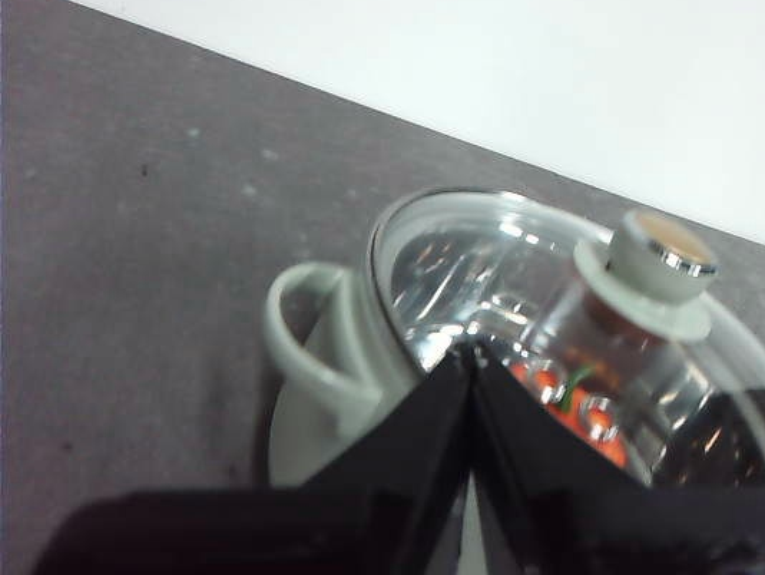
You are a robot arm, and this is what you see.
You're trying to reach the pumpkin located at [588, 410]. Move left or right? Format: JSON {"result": "right"}
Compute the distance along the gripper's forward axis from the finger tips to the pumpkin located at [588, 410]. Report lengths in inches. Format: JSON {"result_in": 7.0}
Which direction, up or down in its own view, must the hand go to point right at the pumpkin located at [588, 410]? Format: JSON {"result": "down"}
